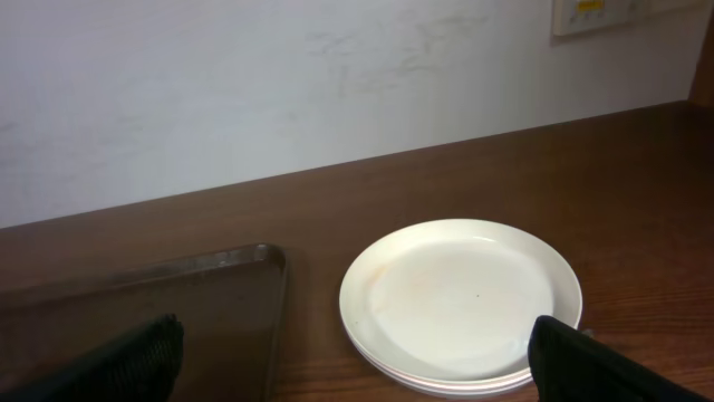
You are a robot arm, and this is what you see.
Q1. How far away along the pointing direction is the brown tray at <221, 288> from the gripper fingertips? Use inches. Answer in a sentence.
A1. The forward distance from the fingertips along the tool axis to the brown tray at <221, 288> is 9.6 in.

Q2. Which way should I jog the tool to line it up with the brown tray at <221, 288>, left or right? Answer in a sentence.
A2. Measured against the claw, the brown tray at <221, 288> lies left.

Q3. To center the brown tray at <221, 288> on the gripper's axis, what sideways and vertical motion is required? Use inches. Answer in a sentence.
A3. Move the gripper 5.7 in to the left and 7.0 in down.

